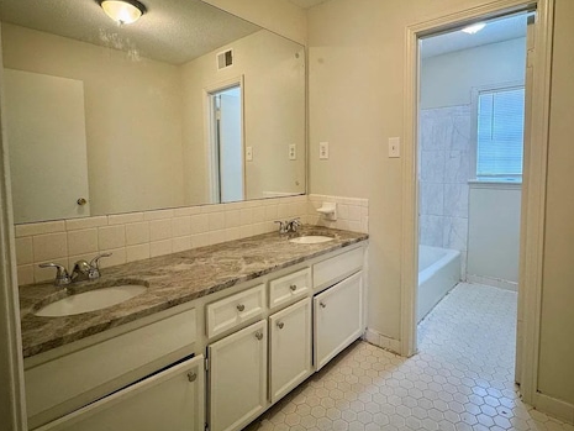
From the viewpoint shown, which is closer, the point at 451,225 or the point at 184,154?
the point at 184,154

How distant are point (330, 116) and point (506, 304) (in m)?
2.27

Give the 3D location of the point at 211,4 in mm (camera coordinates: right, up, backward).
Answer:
(-424, 1210, -1746)

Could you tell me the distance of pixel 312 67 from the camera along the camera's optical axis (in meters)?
2.26

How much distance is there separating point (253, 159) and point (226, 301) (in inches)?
42.0

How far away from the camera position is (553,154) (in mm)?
1361

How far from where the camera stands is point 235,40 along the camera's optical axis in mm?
1895

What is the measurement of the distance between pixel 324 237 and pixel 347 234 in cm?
17

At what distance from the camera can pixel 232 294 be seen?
1.39m

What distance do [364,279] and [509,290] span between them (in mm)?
1853

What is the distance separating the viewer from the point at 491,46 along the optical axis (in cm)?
284

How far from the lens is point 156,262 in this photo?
161cm

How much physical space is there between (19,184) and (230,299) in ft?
3.07

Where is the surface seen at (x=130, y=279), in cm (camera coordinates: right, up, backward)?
(-63, -25, -140)

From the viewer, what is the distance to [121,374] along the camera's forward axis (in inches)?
44.1

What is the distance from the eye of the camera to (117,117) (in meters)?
1.58

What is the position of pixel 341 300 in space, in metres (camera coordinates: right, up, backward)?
(0.35, -0.51, -1.98)

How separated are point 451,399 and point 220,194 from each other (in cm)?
171

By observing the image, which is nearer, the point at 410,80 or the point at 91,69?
the point at 91,69

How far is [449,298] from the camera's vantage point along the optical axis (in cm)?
291

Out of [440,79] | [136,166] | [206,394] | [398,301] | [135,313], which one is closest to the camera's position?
[135,313]

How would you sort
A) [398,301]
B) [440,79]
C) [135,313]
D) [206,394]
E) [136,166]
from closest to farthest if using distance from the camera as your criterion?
[135,313]
[206,394]
[136,166]
[398,301]
[440,79]

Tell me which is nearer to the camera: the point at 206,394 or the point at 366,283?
the point at 206,394
